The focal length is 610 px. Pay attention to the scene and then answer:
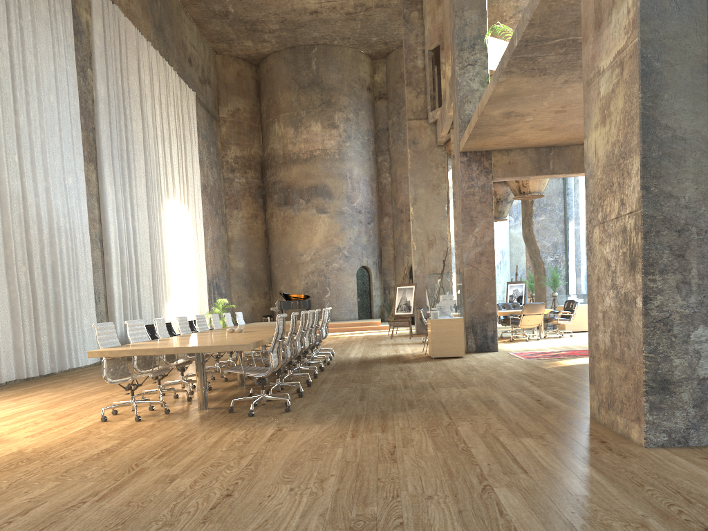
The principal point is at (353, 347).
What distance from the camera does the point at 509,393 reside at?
22.4 ft

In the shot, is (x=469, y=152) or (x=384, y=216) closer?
(x=469, y=152)

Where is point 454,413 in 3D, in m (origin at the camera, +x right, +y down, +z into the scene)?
(0.96, 0.63, 5.78)

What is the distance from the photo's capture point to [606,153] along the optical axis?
4.65 metres

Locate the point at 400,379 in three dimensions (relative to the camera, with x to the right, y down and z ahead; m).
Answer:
(0.65, 0.44, 8.49)

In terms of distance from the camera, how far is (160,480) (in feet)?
13.1

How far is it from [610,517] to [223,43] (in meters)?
25.6

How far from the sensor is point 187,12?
21425mm

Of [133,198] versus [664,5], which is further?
[133,198]

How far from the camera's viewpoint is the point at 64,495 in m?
3.78

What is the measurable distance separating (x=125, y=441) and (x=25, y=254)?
7.00 metres

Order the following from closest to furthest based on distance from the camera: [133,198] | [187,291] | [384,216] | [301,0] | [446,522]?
1. [446,522]
2. [133,198]
3. [187,291]
4. [301,0]
5. [384,216]

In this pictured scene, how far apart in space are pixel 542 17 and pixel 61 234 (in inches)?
378

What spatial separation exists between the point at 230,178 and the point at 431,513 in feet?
80.0

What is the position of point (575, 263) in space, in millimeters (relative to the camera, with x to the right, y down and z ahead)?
(10590, -4042, 29038)

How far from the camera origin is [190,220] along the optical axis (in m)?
20.0

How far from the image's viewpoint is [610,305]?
4.72 meters

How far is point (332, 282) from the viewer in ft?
83.0

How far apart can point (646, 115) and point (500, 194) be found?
1680cm

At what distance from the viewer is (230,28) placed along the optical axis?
22.8m

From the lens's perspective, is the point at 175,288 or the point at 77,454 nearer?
the point at 77,454

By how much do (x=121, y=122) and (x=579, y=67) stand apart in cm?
1147

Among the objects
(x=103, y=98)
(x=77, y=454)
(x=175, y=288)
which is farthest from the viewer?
(x=175, y=288)
